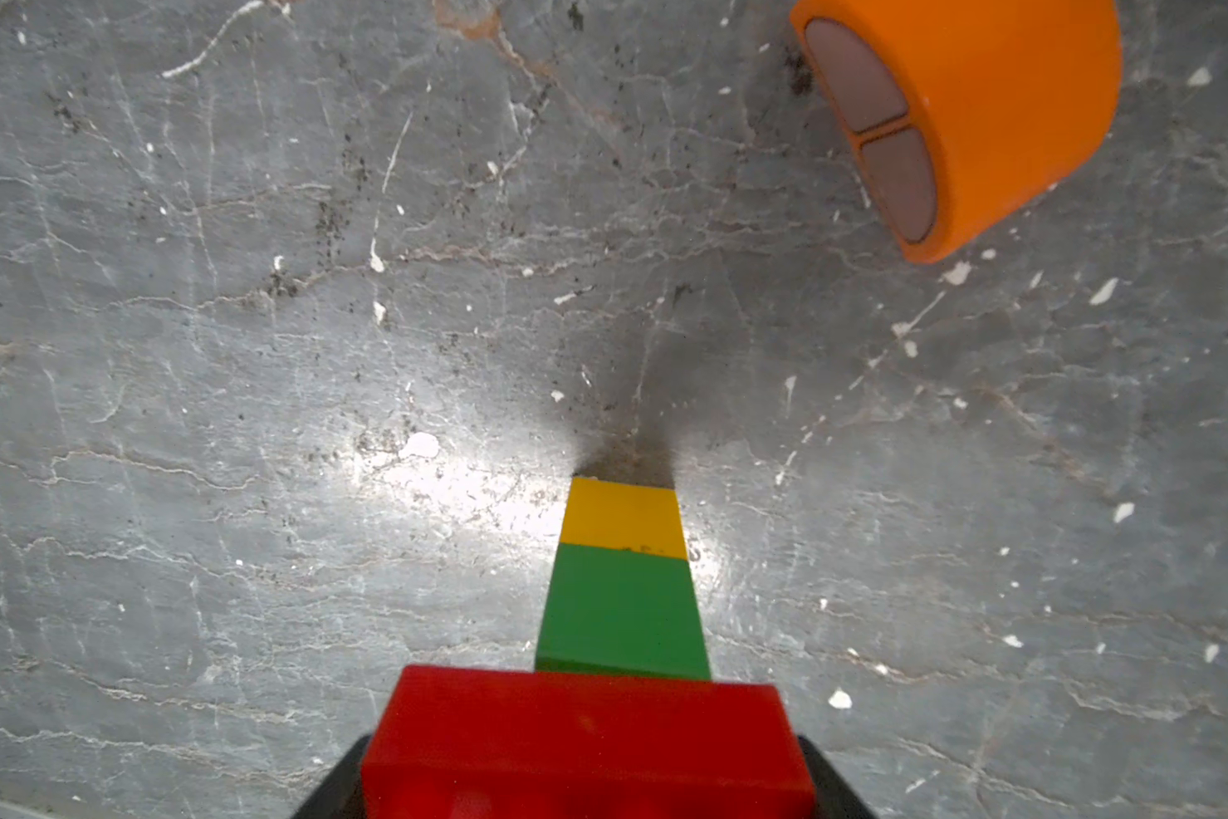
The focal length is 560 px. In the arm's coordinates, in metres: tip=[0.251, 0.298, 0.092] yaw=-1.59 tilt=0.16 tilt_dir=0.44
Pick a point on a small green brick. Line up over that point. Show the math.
Small green brick: pixel (620, 624)
Going straight down, the gripper lands at: (592, 762)
Error right in the image: about 0.004 m
Error up in the image: about 0.012 m
Image right, in the arm's axes = (cos(yaw), sin(yaw)) = (cos(-1.59), sin(-1.59)) = (-0.019, -1.000)
Image up, in the arm's axes = (-sin(yaw), cos(yaw)) = (1.000, -0.019)
Move = error right * image right + error up * image up = 0.004 * (-0.019, -1.000) + 0.012 * (1.000, -0.019) = (0.012, -0.004) m
New position = tip + move = (0.251, 0.298) + (0.012, -0.004) = (0.263, 0.294) m
Length of the move = sqrt(0.012^2 + (-0.004)^2) = 0.013 m
Lined up already (within 0.02 m)? 0.013 < 0.02, so yes
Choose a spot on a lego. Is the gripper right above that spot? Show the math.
Lego: pixel (576, 804)
Going straight down, the gripper lands at: (592, 762)
Error right in the image: about -0.001 m
Error up in the image: about 0.009 m (measured in the arm's xy plane; from this camera angle, the point appears below the landing spot)
Image right, in the arm's axes = (cos(yaw), sin(yaw)) = (cos(-1.59), sin(-1.59)) = (-0.019, -1.000)
Image up, in the arm's axes = (-sin(yaw), cos(yaw)) = (1.000, -0.019)
Move = error right * image right + error up * image up = -0.001 * (-0.019, -1.000) + 0.009 * (1.000, -0.019) = (0.009, 0.001) m
New position = tip + move = (0.251, 0.298) + (0.009, 0.001) = (0.260, 0.299) m
Length of the move = sqrt(0.009^2 + 0.001^2) = 0.009 m
Lined up (within 0.02 m)? 0.009 < 0.02, so yes
